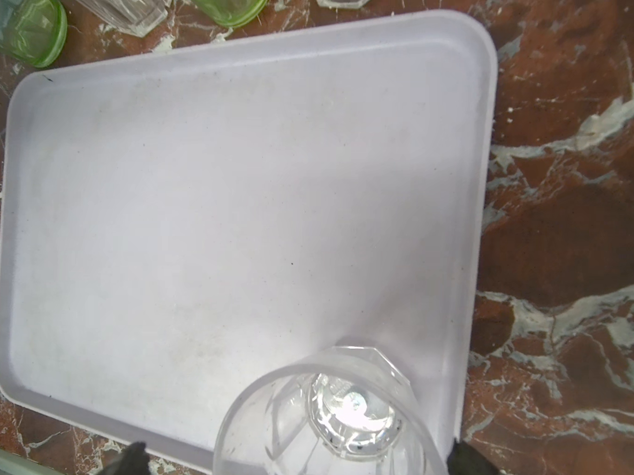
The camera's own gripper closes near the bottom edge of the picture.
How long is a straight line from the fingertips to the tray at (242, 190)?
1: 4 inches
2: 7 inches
2: 7 inches
